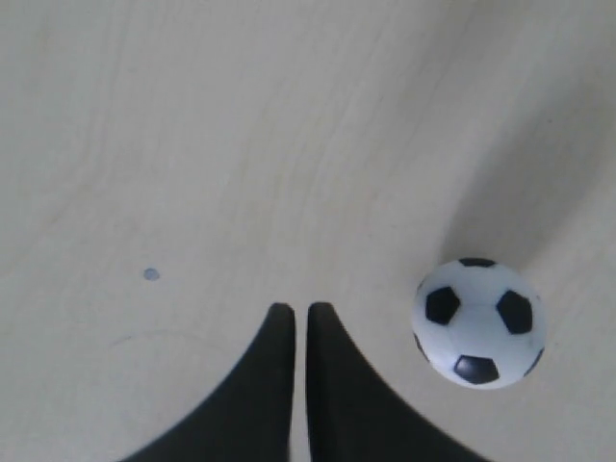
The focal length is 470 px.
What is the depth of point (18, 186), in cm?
14.5
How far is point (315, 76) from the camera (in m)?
0.138
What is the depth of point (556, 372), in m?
0.157
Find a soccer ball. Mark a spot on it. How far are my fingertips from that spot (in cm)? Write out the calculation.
Where the fingertips would meet: at (304, 337), depth ~ 12.0 cm
Soccer ball: at (479, 327), depth ~ 11.9 cm
Ahead = object depth - fingertip depth = 11.9 - 12.0 = -0.1 cm
Right of the fingertips ~ 4.4 cm
Down from the fingertips ~ -0.3 cm
Straight-line distance = sqrt(ahead**2 + right**2 + down**2) = sqrt((-0.1)**2 + 4.4**2 + (-0.3)**2) = 4.4 cm
